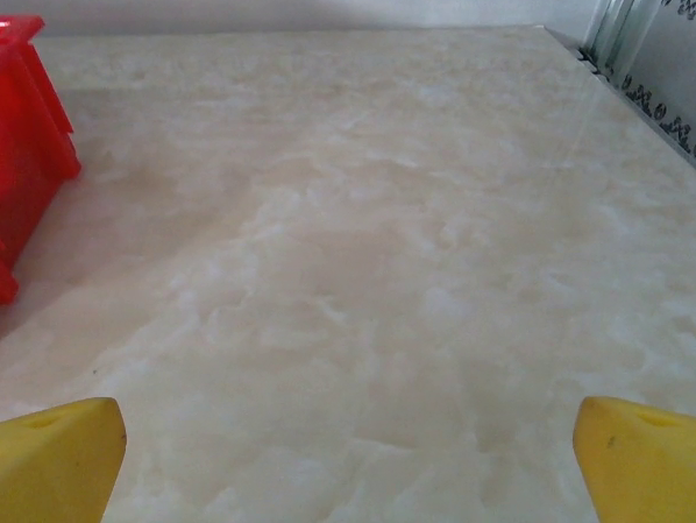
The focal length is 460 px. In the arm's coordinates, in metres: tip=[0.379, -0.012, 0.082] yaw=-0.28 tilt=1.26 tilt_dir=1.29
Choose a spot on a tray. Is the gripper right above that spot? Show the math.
Tray: pixel (12, 139)
Where the gripper would land: below the image
Error right in the image ≈ -0.155 m
Error up in the image ≈ 0.142 m
Image right, in the arm's axes = (cos(yaw), sin(yaw)) = (cos(-0.28), sin(-0.28)) = (0.961, -0.276)
Image up, in the arm's axes = (-sin(yaw), cos(yaw)) = (0.276, 0.961)
Move = error right × image right + error up × image up = -0.155 × (0.961, -0.276) + 0.142 × (0.276, 0.961) = (-0.110, 0.179) m
Goal = tip + move = (0.379, -0.012) + (-0.110, 0.179) = (0.269, 0.167) m
Length of the move = √((-0.110)² + 0.179²) = 0.210 m
Lined up (within 0.02 m)? 0.210 ≥ 0.02, so no
